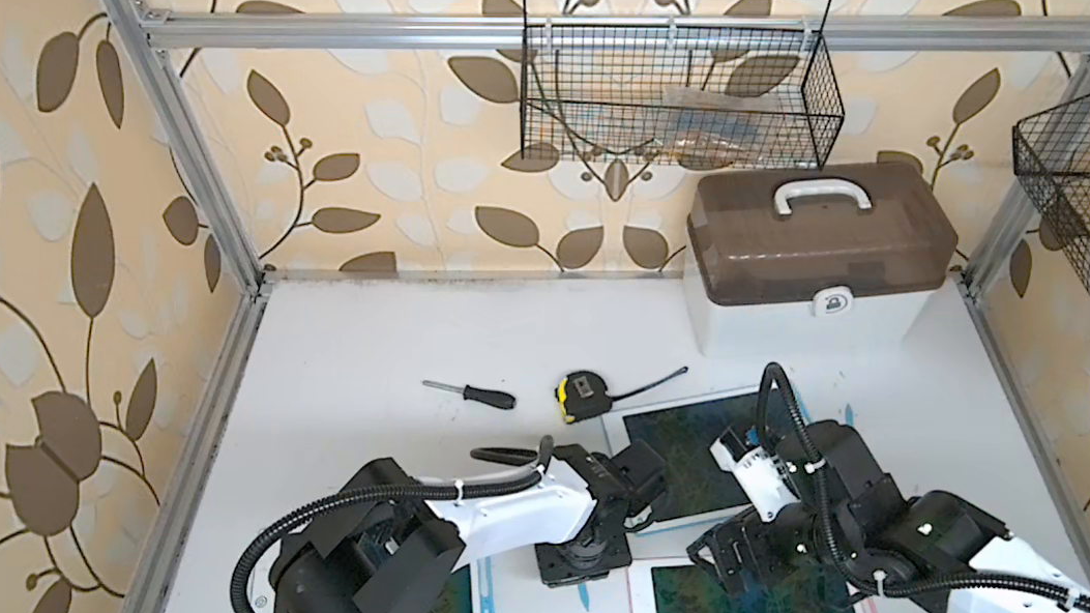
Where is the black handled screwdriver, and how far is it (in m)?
(503, 401), 1.061 m
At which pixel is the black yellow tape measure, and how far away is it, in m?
(582, 393), 1.048 m
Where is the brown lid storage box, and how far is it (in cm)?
(781, 270), 109.2 cm
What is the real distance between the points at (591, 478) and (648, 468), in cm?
9.4
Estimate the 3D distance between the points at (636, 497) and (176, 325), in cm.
71.5
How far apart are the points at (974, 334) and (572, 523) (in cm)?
81.7
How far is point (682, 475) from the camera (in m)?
1.002
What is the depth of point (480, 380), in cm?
109.3
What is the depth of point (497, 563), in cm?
92.9
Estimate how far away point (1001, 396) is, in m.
1.092
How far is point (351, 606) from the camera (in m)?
0.496
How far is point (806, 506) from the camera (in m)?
0.637
